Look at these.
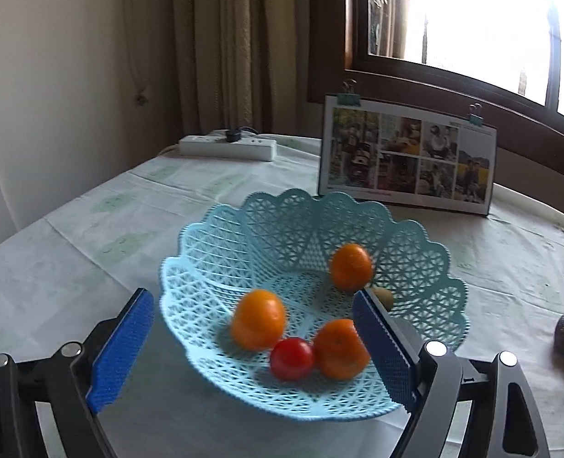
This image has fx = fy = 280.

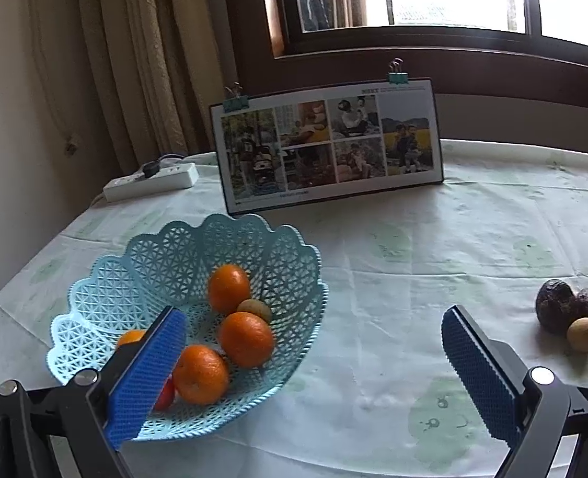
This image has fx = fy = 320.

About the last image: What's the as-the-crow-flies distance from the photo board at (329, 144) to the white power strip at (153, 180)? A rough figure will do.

Roughly 31 centimeters.

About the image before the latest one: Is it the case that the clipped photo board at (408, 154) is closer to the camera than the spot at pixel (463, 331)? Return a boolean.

False

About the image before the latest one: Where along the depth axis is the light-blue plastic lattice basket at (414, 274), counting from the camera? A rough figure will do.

I'd say 22 centimeters.

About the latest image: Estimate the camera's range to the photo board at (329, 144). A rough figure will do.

Roughly 39 centimeters.

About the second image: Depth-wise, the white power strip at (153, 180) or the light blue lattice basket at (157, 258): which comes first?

the light blue lattice basket

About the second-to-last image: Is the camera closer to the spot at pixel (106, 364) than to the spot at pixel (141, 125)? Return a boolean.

True

